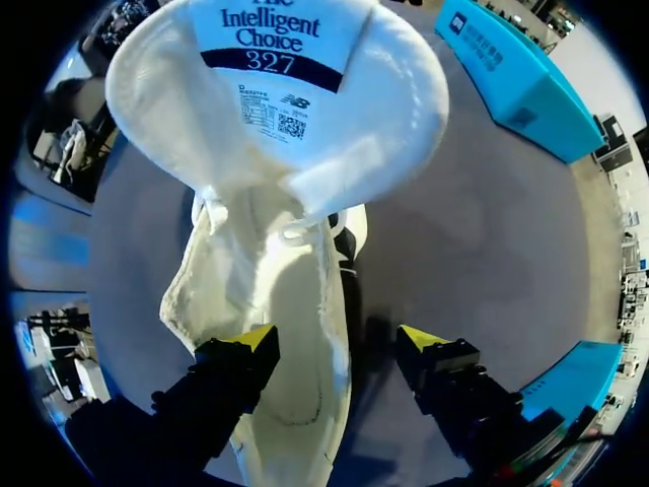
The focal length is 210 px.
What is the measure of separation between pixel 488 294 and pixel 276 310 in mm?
212

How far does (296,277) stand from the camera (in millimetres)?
169

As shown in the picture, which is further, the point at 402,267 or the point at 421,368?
the point at 402,267

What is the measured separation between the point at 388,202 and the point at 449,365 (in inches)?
5.97

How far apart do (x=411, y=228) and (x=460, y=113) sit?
20.0cm

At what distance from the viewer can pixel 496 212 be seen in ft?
0.65

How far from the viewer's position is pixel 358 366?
0.17 metres

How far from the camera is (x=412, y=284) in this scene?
182 millimetres

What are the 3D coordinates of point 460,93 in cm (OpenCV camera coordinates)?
(18.8, -23.9, 22.2)

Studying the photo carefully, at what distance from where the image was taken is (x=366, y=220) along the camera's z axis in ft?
0.61

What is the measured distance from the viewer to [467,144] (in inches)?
8.18

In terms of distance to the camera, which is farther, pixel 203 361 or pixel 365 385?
pixel 365 385

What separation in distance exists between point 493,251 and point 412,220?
4.23 inches

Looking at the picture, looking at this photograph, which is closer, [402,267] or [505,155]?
[402,267]

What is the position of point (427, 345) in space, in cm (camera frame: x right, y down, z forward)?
(4.1, 4.4, 8.5)

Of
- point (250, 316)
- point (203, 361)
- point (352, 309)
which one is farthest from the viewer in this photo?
point (352, 309)

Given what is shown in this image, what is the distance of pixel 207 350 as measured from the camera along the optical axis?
68mm

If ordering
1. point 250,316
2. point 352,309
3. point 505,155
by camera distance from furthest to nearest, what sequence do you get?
point 505,155 → point 352,309 → point 250,316

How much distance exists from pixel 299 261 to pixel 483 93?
1.254ft

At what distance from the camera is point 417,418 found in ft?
0.54

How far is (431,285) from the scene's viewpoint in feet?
0.60

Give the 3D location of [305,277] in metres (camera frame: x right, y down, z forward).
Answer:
(-0.026, 0.023, 0.170)

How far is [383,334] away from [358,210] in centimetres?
11.0
